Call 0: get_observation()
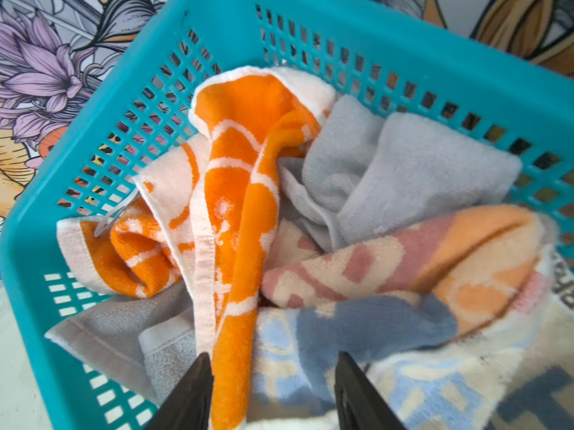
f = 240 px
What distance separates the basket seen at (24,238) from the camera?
about 16.7 centimeters

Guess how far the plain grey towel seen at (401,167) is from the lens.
about 11.7 centimeters

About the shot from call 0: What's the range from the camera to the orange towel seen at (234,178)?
about 18.7 centimeters

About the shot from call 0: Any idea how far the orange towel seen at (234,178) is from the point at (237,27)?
about 10.9 centimeters

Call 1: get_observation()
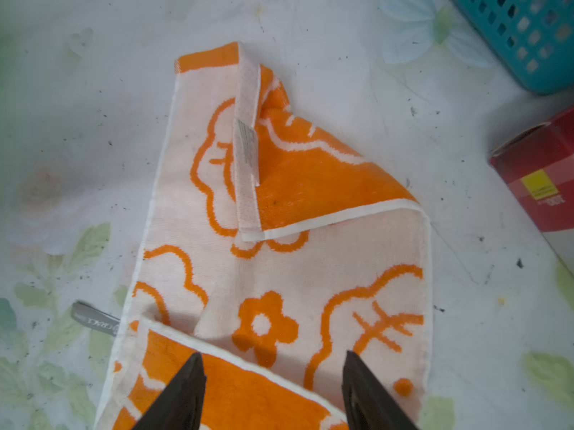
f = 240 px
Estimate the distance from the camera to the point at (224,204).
about 20.7 centimeters

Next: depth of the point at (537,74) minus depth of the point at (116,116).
about -6.6 centimeters

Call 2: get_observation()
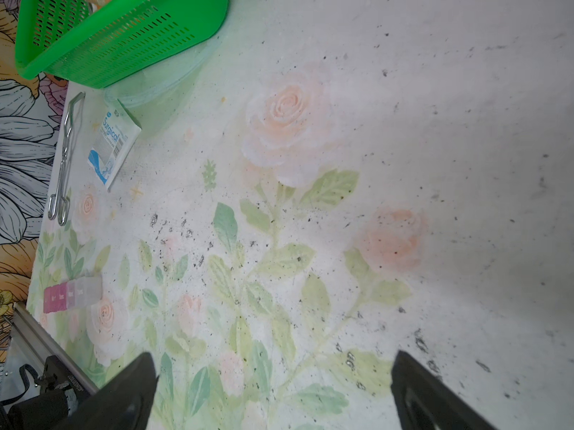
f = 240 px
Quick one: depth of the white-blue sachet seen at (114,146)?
about 36.3 centimeters

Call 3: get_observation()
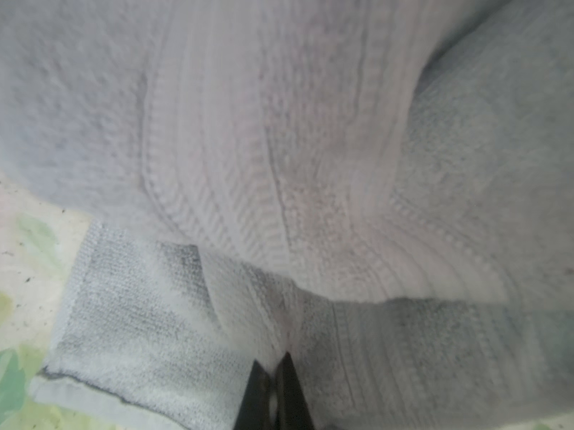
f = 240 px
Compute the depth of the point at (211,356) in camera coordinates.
about 9.6 centimeters

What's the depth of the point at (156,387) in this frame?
about 10.0 centimeters

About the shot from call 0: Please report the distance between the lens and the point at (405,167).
about 11.7 centimeters

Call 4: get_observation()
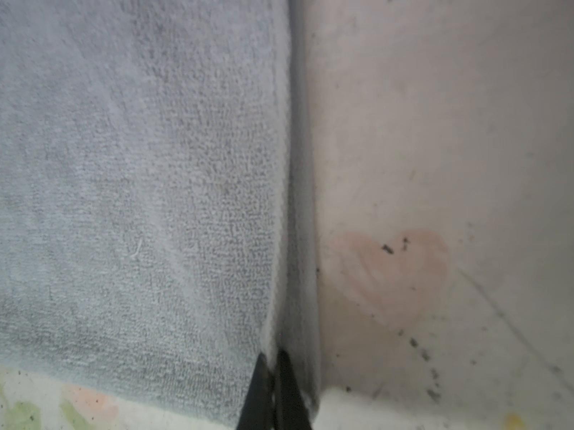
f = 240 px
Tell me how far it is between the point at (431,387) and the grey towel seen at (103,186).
about 14.2 centimeters

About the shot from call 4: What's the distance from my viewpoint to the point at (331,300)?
about 8.7 centimeters

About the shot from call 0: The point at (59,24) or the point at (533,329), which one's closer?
the point at (533,329)

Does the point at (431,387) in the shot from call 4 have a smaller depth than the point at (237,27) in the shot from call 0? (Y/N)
Y

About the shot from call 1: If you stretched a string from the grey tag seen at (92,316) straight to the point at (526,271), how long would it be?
about 33.9 centimeters

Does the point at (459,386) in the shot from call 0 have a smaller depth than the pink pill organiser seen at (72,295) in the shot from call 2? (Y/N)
Y

